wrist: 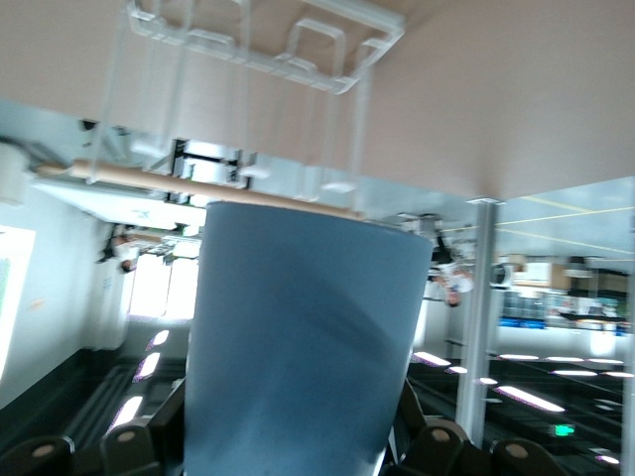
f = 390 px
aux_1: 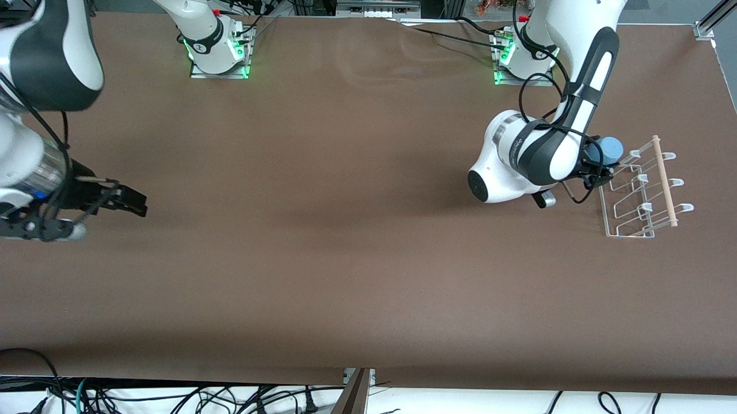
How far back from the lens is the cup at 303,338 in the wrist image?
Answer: around 111 mm
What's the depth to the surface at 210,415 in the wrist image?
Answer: around 119 mm
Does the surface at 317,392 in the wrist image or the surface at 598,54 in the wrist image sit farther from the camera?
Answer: the surface at 598,54 in the wrist image
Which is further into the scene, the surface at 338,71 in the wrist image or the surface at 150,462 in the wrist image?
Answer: the surface at 338,71 in the wrist image
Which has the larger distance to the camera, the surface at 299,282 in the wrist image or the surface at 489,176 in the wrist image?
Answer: the surface at 489,176 in the wrist image
